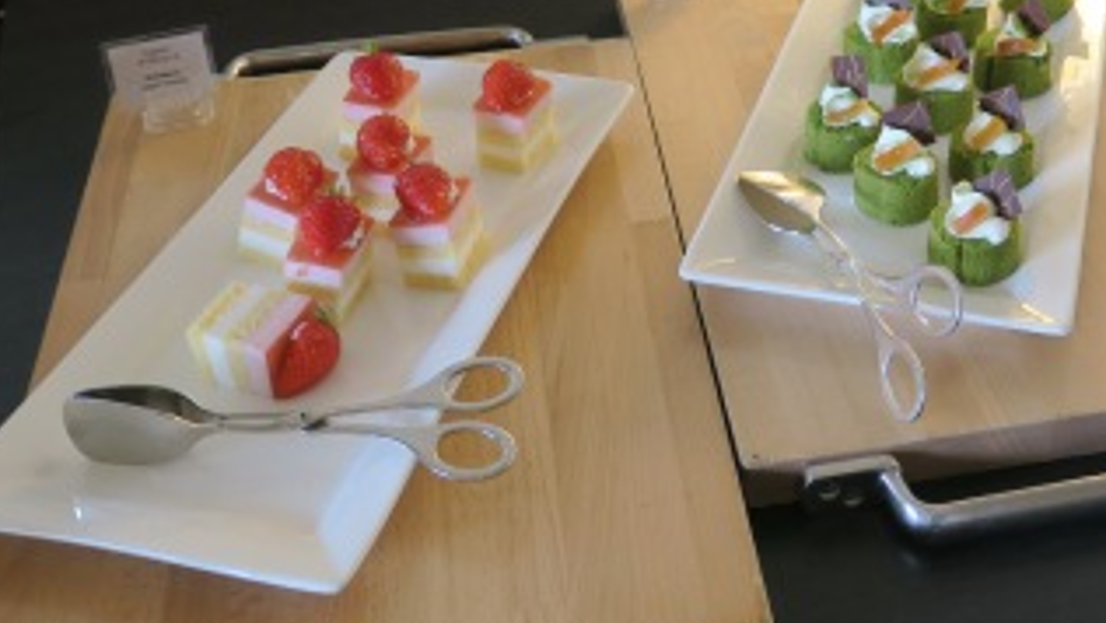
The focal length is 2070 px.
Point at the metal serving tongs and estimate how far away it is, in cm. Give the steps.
Position in the image: (414, 428)
Edges: (68, 425), (526, 383)
Apparent span = sqrt((526 - 68)^2 + (425 - 383)^2) = 460 px
Physical span: about 20.4 cm
Distance from the camera = focal length * physical span / apparent span = 2070 * 20.4 / 460 = 91.8 cm
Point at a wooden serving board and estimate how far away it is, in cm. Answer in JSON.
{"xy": [435, 561], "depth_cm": 88.8}
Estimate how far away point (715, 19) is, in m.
1.259
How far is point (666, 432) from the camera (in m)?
0.952
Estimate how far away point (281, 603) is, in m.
0.872
